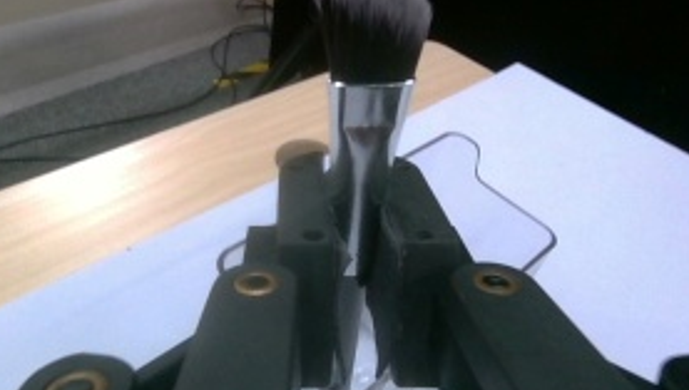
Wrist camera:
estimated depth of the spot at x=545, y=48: 104.4 cm
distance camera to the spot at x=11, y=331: 23.6 cm
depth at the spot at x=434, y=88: 49.3 cm
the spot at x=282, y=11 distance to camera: 135.5 cm
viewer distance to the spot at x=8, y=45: 139.6 cm
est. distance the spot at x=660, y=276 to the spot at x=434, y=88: 23.5 cm
